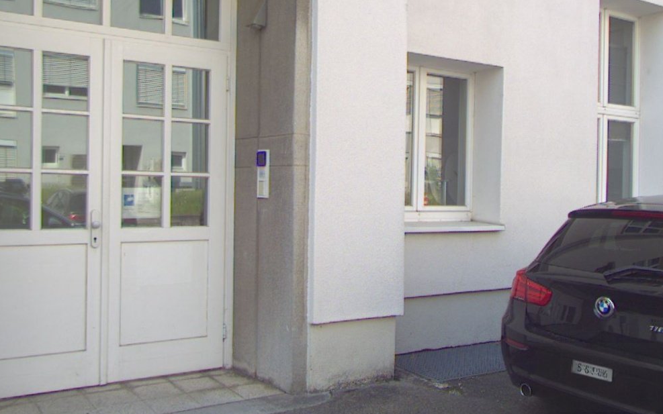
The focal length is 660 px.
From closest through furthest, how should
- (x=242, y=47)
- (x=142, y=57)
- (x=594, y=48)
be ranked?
(x=142, y=57) < (x=242, y=47) < (x=594, y=48)

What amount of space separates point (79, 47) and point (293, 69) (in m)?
1.45

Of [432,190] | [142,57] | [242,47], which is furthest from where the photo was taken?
[432,190]

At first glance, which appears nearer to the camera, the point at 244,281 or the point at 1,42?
the point at 1,42

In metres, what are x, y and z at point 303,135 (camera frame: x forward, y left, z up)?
(4.51, 0.19, 0.47)

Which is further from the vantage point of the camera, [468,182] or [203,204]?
[468,182]

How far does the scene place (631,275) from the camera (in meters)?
3.48

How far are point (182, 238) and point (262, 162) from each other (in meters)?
0.84

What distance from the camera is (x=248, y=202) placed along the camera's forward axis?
4857mm

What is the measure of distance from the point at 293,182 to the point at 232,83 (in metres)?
1.04

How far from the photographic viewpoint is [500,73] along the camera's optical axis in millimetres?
6246

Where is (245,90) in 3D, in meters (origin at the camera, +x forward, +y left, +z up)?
(5.00, 0.66, 0.86)

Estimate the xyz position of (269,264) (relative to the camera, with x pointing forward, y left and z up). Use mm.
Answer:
(4625, 437, -389)

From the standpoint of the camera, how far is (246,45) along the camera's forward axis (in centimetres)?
496

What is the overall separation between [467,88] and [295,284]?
3.07 meters

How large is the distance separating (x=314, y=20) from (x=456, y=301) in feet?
9.55

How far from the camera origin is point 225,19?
5032mm

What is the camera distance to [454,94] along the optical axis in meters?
6.83

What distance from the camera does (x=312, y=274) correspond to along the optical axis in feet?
14.8

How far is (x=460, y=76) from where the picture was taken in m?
6.58

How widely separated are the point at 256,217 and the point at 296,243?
1.49 ft

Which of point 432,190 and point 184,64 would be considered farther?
point 432,190

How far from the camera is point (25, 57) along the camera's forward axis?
13.7 ft
